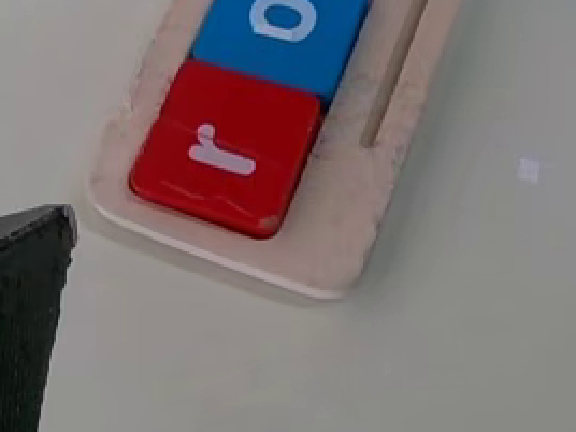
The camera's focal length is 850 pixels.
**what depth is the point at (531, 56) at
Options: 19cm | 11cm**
19cm

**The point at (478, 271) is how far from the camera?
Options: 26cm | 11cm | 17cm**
17cm

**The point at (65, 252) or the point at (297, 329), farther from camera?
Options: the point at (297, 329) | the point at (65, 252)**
the point at (297, 329)

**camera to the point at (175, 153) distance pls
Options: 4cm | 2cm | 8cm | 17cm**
17cm

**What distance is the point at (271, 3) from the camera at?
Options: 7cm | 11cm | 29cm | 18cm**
18cm

